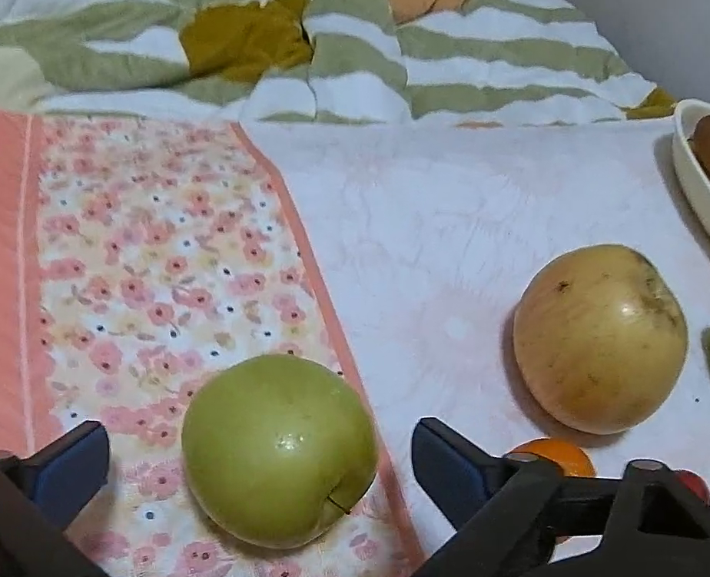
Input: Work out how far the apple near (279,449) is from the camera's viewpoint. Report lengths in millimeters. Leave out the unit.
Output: 135
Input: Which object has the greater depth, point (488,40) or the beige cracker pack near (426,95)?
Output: not in this picture
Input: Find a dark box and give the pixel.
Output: no dark box in this image
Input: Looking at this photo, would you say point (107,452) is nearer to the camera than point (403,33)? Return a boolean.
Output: true
